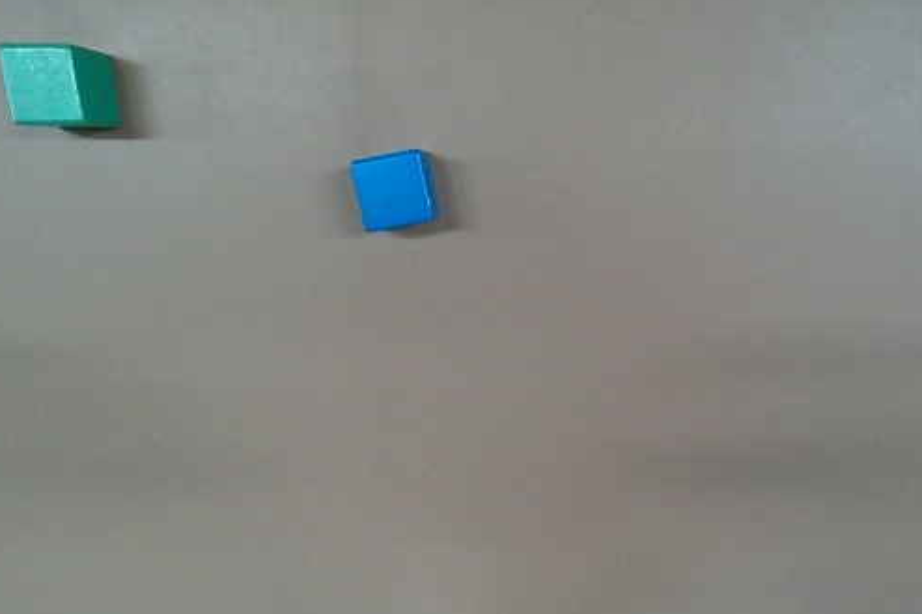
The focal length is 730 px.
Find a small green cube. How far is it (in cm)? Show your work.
Pixel: (60, 84)
Opposite edges: (59, 43), (59, 125)
Size in pixels = 125 - 43 = 82 px
True size ≈ 5.1 cm
Distance = focal length × true size / size in pixels = 730 × 5.1 / 82 = 45.4 cm
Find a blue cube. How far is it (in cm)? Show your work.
Pixel: (392, 183)
Opposite edges: (359, 198), (432, 183)
Size in pixels = √((432 - 359)² + (198 - 183)²) = 75 px
True size ≈ 5.2 cm
Distance = focal length × true size / size in pixels = 730 × 5.2 / 75 = 50.6 cm
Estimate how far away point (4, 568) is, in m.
0.642
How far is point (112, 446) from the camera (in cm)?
60.8
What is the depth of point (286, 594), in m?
0.654
